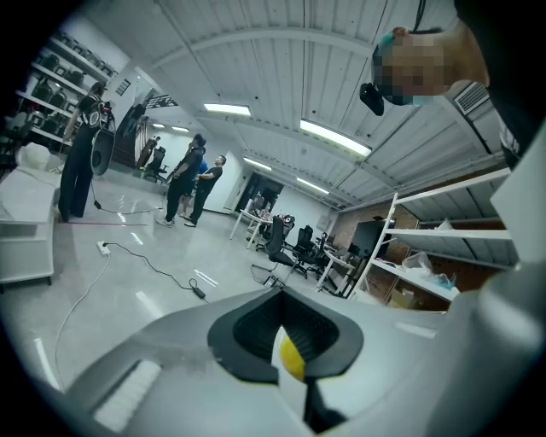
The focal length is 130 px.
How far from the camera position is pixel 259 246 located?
3261 millimetres

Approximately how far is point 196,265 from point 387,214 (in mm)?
3462

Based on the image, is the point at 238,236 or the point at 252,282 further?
the point at 238,236

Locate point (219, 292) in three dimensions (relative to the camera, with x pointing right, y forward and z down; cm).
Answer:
(-55.3, 111.8, 69.7)

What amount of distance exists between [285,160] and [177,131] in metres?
4.552

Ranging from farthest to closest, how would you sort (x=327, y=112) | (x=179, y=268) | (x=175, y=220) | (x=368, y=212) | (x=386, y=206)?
(x=368, y=212) > (x=386, y=206) > (x=175, y=220) > (x=327, y=112) > (x=179, y=268)

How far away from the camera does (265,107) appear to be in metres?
2.055

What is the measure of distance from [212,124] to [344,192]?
4.849 meters

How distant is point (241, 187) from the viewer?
461.2cm

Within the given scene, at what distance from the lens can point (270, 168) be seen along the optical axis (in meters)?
4.187

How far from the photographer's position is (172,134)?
147.16 inches

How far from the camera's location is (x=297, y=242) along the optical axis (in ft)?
9.678

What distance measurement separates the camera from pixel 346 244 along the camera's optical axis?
3405 mm

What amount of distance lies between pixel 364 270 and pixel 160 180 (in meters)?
5.657

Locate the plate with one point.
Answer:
[279,353]

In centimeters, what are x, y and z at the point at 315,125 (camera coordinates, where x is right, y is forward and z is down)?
(58.2, 159.0, -142.9)

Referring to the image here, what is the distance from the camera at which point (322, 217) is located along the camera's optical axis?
421.4cm

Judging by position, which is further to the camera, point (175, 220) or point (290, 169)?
point (290, 169)
